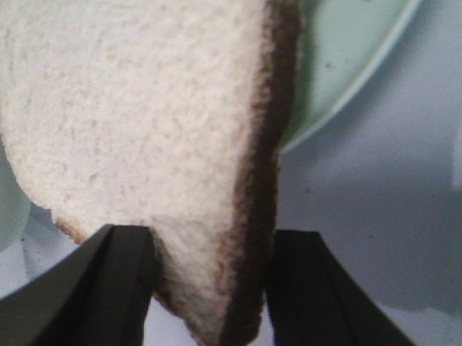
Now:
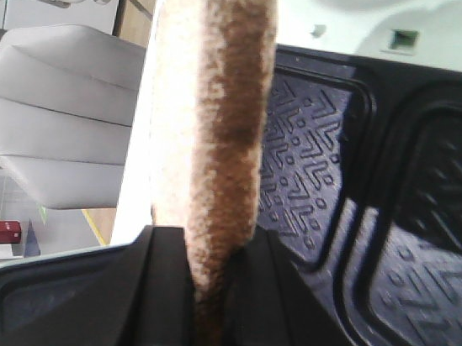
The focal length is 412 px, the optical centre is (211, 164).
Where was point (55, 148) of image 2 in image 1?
out of view
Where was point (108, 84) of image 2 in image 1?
out of view
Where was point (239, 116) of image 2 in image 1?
moved
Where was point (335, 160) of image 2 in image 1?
out of view
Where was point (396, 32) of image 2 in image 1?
out of view
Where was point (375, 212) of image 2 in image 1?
out of view
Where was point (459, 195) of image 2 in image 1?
out of view
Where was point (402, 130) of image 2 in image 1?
out of view
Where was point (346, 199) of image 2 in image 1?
out of view
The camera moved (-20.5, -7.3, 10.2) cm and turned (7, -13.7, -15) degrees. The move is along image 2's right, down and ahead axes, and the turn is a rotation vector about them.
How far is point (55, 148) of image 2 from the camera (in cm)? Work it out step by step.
Match in image 1: out of view, so can't triangulate
Depth by eye ≈ 115.7 cm
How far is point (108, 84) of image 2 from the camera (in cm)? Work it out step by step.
Match in image 1: out of view, so can't triangulate
Depth by eye ≈ 112.1 cm
